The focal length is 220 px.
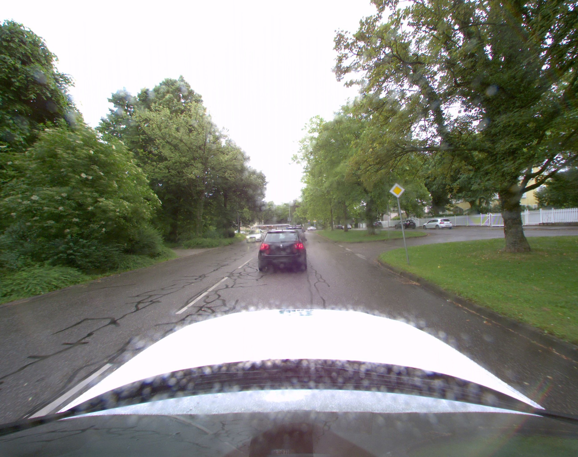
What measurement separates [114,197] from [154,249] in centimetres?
390

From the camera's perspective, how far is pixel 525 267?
19.5ft

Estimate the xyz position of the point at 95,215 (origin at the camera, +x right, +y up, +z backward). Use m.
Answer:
(-7.77, 0.45, -8.53)

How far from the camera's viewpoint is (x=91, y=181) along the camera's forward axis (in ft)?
25.8

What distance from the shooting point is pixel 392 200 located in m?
18.3

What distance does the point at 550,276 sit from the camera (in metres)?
5.09

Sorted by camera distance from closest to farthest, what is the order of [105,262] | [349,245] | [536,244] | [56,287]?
[56,287] < [105,262] < [536,244] < [349,245]

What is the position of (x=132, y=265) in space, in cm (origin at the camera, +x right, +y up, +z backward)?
(-715, -167, -964)

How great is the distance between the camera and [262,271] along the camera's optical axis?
294 inches

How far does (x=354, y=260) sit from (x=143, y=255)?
1067 cm

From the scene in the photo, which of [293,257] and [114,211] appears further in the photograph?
[114,211]

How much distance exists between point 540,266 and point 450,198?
127ft

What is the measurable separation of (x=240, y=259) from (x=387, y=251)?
731 cm

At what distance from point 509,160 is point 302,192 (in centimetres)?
3201

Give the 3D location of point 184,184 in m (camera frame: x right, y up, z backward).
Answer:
(-10.00, 3.85, -19.89)

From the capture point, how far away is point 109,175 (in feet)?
27.2

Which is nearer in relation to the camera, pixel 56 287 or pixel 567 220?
pixel 56 287

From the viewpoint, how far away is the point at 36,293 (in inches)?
233

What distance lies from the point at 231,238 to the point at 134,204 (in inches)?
674

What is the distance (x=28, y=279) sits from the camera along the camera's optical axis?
20.0 ft

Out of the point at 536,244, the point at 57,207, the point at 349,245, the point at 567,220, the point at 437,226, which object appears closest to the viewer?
the point at 57,207

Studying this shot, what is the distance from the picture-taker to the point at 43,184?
8.42 m

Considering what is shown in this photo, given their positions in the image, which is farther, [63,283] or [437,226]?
[437,226]
